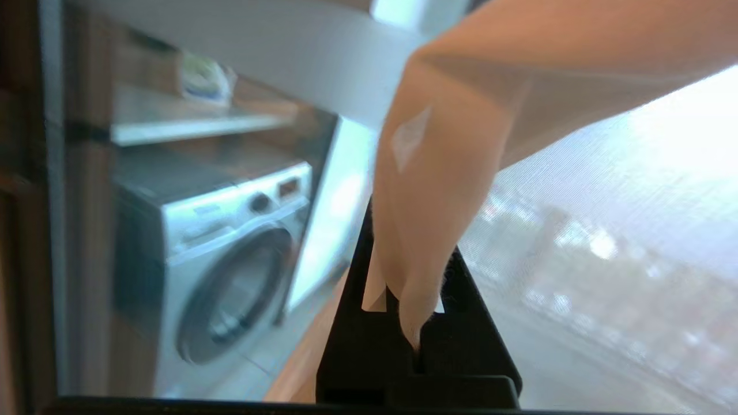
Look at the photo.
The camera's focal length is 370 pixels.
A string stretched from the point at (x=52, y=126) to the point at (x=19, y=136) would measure 3 cm.
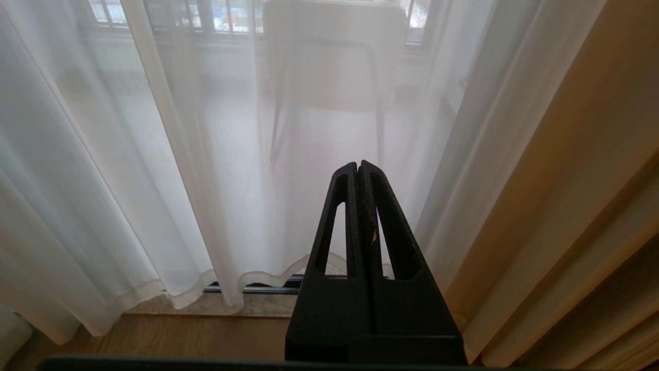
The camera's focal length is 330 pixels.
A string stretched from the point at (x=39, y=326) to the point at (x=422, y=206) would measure 112 cm.
